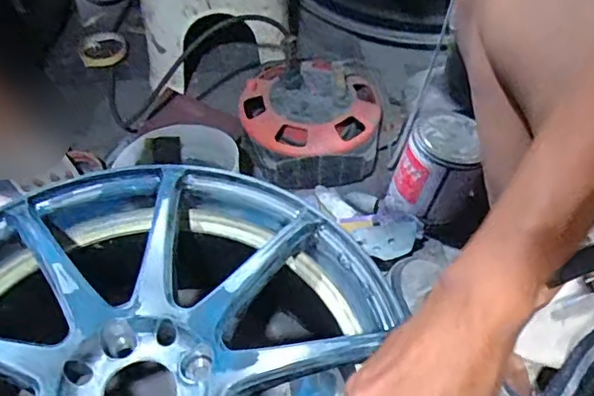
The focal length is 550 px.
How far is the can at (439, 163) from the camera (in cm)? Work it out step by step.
Opposite edges: (464, 115), (417, 219)
Actual size ~ 15.7 cm
Size in pixels = sqrt((464 - 417)**2 + (219 - 115)**2) = 114 px
Distance from the camera = focal length * actual size / size in pixels = 550 * 15.7 / 114 = 75.7 cm
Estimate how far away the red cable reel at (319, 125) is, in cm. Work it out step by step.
Opposite edges: (239, 120), (382, 120)
Actual size ~ 21.5 cm
Size in pixels = 382 - 239 = 143 px
Distance from the camera = focal length * actual size / size in pixels = 550 * 21.5 / 143 = 82.7 cm
